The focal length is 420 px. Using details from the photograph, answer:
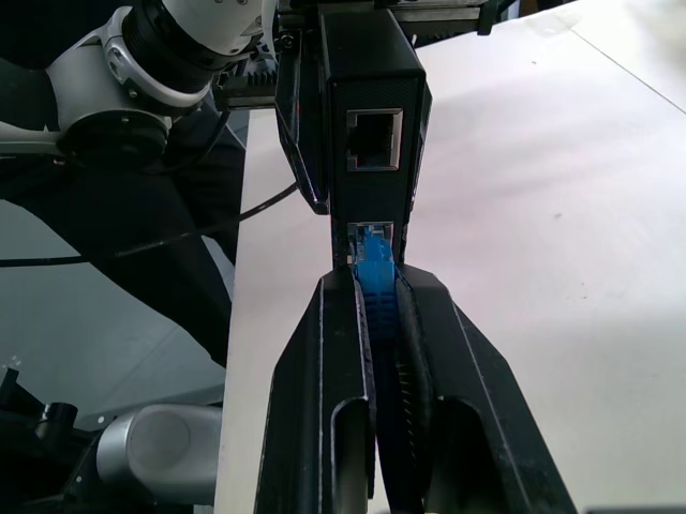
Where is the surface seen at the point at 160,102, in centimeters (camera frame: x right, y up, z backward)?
(-9.9, 8.7, -23.5)

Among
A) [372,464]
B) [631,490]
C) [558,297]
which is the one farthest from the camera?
[558,297]

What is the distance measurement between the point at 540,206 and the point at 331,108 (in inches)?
10.11

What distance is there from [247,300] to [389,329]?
252 mm

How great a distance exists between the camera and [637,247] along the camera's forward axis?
25.0 centimetres

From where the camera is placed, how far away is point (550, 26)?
0.465m

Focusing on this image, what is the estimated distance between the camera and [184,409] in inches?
15.28

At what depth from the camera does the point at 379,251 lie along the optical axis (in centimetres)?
9.4

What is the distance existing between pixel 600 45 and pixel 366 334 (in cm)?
48.2

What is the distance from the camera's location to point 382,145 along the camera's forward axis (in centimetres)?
9.2

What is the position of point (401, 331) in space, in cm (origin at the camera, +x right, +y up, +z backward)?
(1.1, -1.3, -7.6)

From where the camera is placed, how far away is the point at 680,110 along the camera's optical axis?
31.5 cm

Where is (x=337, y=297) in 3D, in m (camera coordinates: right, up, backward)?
(0.000, -0.007, -0.074)

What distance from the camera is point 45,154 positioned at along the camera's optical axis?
9.52 inches

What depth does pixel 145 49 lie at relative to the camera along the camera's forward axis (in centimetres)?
21.6

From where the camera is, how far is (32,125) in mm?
232

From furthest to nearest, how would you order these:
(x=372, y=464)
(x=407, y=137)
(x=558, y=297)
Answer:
(x=558, y=297) > (x=407, y=137) > (x=372, y=464)

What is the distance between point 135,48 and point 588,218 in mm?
288

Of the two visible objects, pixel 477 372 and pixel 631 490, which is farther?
pixel 631 490

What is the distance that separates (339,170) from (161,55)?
0.176 meters

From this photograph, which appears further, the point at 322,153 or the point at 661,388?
the point at 661,388

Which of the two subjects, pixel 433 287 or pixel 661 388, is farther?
pixel 661 388

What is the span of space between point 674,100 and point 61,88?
426 millimetres
